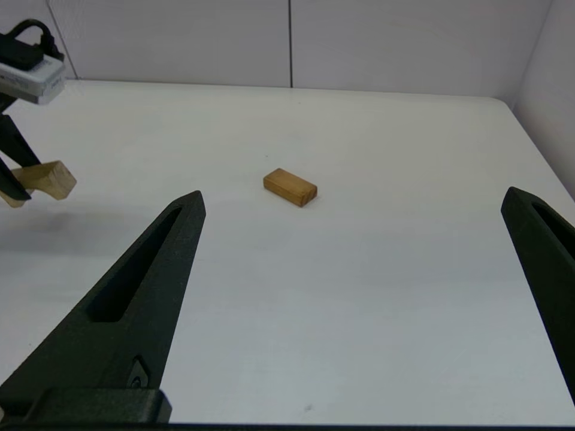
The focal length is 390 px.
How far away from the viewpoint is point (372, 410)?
0.876 ft

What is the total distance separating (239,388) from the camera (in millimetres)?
277

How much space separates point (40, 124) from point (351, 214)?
49.4cm

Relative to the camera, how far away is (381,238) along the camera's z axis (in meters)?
0.40

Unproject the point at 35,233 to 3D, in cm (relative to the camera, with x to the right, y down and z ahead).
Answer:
(-26.6, 1.9, 39.1)

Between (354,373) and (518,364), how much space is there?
13.5cm

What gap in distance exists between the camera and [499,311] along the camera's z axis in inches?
13.29

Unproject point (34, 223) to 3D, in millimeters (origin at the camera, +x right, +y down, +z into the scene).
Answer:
(-276, 8, 404)

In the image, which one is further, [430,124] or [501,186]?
[430,124]

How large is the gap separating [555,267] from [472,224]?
0.36m

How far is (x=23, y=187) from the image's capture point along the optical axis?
0.35m

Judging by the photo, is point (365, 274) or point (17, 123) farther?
point (17, 123)

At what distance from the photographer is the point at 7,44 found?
0.910 ft

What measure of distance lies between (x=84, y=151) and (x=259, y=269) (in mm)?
326

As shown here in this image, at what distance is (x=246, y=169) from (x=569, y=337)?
43.4 centimetres

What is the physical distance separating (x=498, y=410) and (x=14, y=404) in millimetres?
309

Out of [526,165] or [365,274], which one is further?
[526,165]

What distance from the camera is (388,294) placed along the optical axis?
34.9 centimetres

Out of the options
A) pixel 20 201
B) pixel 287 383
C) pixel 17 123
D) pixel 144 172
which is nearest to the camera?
pixel 287 383

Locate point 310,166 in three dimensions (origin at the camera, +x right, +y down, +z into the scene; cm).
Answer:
(3.0, -6.2, 50.4)

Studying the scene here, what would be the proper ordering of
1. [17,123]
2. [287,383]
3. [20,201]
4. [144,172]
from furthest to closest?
[17,123]
[144,172]
[20,201]
[287,383]

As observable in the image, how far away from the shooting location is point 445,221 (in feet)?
1.41

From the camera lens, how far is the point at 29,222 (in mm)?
404
